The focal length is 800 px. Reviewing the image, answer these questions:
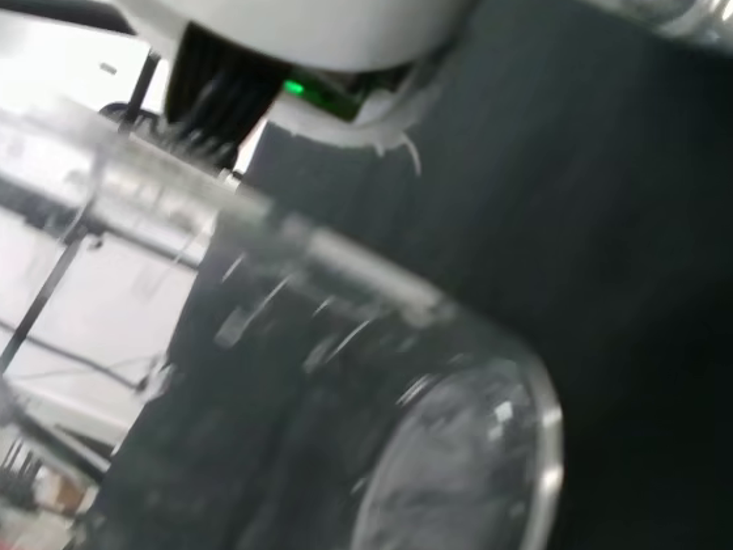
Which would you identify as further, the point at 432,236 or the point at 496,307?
the point at 432,236

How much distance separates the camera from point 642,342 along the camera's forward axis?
0.108 m

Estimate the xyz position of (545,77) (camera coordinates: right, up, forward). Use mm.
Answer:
(39, 43, 177)

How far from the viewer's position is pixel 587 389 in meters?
0.113

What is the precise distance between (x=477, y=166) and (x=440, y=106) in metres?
0.049

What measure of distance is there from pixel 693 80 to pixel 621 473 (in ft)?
0.213

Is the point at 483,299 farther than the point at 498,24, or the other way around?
the point at 498,24

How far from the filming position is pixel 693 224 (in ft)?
0.362

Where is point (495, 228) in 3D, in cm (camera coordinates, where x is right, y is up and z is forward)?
(2.6, 0.9, 16.2)

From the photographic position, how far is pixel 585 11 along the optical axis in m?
0.175

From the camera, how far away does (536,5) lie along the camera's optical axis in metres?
0.202

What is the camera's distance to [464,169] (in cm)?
19.2

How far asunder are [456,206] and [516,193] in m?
0.026

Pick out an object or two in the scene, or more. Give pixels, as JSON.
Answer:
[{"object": "beaker", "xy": [354, 421]}]

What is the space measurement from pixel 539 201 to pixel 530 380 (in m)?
0.046

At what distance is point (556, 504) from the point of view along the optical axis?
0.107m

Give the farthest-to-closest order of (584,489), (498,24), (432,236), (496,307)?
(498,24)
(432,236)
(496,307)
(584,489)

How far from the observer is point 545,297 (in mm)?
134
